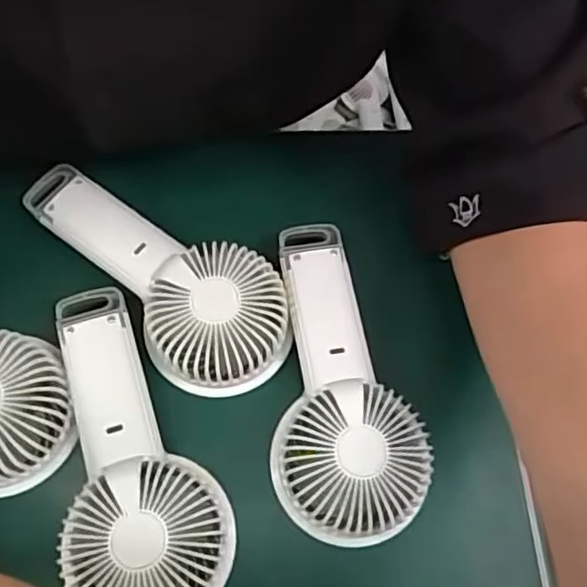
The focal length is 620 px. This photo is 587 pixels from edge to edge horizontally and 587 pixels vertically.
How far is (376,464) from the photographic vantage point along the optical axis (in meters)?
0.33

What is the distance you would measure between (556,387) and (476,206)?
121 mm

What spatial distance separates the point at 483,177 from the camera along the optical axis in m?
0.34

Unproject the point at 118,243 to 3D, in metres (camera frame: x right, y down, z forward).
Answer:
(-0.104, -0.030, 0.369)

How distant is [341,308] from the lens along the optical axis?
14.39 inches

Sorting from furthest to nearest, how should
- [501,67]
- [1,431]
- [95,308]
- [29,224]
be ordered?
[29,224] → [95,308] → [1,431] → [501,67]

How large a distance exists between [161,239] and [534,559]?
0.28 metres

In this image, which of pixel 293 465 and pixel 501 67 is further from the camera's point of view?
pixel 293 465

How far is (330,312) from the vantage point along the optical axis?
14.24 inches

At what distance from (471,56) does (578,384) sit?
5.95 inches

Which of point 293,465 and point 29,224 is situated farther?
point 29,224

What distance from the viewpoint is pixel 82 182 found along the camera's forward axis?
384 millimetres

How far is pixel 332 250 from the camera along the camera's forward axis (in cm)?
38.0

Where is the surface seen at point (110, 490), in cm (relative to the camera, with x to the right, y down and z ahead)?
(-9.2, 9.9, 31.3)

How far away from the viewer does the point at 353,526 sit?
32.0cm

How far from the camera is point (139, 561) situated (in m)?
0.30

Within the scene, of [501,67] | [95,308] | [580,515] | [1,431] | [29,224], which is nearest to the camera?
[580,515]

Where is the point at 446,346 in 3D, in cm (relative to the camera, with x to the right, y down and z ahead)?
(9.5, 3.3, 38.7)

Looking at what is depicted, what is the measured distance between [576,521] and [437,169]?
0.21 m

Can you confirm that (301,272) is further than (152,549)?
Yes

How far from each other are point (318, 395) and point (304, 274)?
7.4cm

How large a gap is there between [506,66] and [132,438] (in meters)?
0.26

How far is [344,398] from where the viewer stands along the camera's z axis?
338 mm
